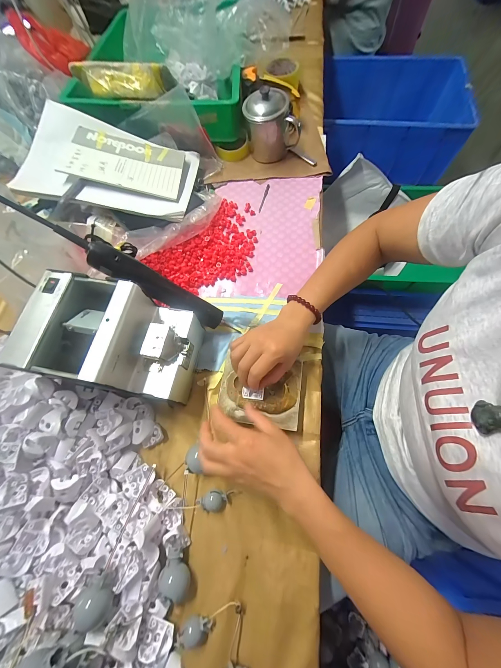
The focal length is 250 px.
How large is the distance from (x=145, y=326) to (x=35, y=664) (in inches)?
13.84

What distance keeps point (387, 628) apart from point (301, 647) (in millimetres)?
128

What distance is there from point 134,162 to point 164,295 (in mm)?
351

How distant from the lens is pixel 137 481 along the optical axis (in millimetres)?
340

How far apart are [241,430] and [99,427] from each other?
0.683 feet

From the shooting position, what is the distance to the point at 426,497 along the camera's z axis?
1.094ft

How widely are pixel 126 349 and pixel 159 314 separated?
2.58 inches

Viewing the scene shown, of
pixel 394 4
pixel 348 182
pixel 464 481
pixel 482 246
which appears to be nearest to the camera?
pixel 464 481

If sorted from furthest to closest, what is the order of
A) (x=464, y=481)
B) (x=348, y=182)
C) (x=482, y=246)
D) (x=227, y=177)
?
1. (x=348, y=182)
2. (x=227, y=177)
3. (x=482, y=246)
4. (x=464, y=481)

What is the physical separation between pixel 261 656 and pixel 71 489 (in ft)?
0.966

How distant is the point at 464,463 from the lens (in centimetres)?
21.4

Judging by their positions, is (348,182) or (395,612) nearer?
(395,612)

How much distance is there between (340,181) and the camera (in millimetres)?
880

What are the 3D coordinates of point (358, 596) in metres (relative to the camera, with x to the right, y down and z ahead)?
(0.100, 0.242, 0.235)

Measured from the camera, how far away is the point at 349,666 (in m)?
0.508

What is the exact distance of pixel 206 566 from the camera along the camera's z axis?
32.0 centimetres

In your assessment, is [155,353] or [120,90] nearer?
[155,353]

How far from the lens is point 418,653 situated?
0.211 metres

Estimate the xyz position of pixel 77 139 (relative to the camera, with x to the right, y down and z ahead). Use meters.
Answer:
(-0.355, -0.398, 0.521)

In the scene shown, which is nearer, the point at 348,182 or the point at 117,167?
the point at 117,167

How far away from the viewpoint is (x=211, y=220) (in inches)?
20.42

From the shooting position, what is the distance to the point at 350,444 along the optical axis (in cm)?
45.5

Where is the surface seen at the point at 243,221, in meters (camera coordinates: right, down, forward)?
(-0.014, -0.236, 0.533)
